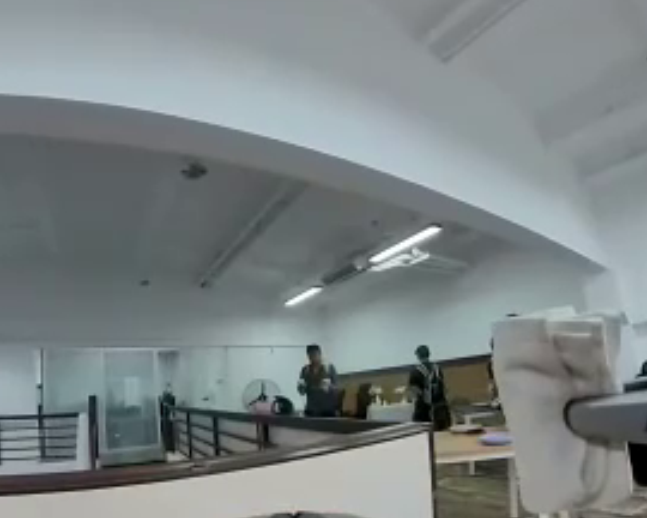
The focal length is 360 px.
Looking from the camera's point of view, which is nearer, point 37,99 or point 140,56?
point 37,99

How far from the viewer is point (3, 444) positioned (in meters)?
4.303

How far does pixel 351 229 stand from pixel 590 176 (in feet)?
10.419

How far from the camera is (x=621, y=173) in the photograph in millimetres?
3760

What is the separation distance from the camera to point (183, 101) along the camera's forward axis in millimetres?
1272

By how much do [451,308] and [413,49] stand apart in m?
3.575

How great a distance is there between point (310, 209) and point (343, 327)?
186.9 centimetres

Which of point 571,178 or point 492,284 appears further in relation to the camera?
point 492,284

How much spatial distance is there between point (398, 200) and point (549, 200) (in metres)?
1.874

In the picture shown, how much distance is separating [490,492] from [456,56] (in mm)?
3960

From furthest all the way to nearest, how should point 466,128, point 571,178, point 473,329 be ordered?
1. point 473,329
2. point 571,178
3. point 466,128

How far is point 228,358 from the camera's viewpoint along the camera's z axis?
5.093 m

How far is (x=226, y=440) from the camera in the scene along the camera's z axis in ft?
11.414

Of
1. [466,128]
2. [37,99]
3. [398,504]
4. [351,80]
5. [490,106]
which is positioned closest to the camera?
[37,99]

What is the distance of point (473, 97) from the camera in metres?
2.748

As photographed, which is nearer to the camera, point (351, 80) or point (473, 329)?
point (351, 80)

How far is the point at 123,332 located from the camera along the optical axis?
5050 mm

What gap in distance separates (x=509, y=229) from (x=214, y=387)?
4.329 metres

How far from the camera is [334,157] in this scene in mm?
1596

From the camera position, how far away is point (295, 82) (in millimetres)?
1644

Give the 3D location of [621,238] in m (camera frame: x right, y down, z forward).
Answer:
(3.480, -0.395, 3.676)

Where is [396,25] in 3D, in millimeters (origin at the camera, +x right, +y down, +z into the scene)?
(521, -1686, 2469)

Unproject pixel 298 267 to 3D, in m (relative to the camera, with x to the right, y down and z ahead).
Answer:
(-0.406, 0.127, 5.886)
